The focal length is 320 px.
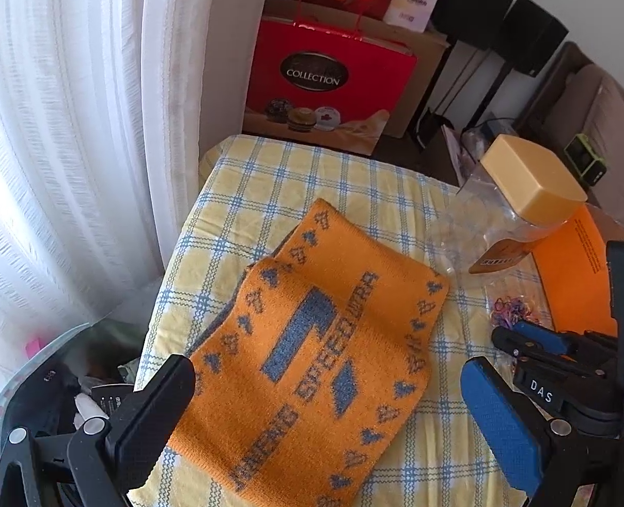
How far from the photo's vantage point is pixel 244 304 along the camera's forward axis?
186 mm

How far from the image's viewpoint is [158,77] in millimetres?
192

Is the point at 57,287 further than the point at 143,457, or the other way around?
the point at 57,287

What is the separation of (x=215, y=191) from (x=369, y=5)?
467 mm

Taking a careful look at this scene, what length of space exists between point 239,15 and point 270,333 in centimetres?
34.9

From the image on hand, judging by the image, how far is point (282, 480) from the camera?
5.27 inches

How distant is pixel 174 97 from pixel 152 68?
0.104ft

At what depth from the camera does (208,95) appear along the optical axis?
13.75 inches

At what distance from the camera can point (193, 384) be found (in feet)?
0.328

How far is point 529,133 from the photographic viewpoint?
0.825 metres

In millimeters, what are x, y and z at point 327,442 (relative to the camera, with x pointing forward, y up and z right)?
(155, -105, 8)

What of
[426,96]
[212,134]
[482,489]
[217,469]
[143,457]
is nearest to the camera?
[143,457]

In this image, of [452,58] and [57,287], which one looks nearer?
[57,287]

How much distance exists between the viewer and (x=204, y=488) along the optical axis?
13.4cm

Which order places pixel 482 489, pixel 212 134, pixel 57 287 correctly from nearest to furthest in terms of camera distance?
pixel 482 489 → pixel 57 287 → pixel 212 134

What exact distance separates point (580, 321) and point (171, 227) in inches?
17.28

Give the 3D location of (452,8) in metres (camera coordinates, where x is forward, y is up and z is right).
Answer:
(0.496, 0.545, 0.297)

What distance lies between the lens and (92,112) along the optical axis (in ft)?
0.634

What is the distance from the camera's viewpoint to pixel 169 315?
0.620 feet

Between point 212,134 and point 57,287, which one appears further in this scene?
point 212,134

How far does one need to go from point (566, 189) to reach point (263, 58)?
47.1 centimetres

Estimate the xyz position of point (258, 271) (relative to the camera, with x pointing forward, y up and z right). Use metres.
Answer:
(0.187, -0.011, -0.032)

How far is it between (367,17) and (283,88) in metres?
0.208
